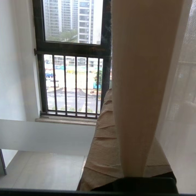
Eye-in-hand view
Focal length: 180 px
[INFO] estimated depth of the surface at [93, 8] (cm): 171
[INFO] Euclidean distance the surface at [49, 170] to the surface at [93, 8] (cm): 163
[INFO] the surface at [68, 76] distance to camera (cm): 192
